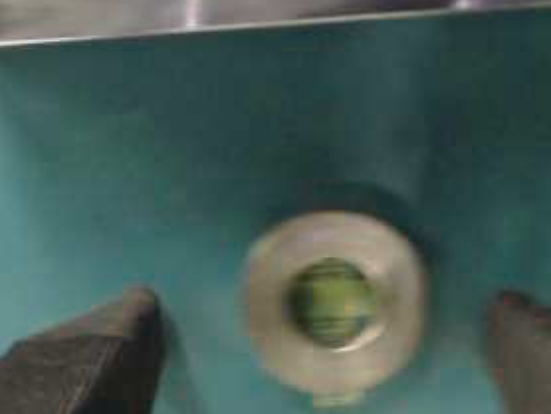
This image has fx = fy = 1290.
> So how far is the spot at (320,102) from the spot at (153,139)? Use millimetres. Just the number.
22
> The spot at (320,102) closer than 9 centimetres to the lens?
no
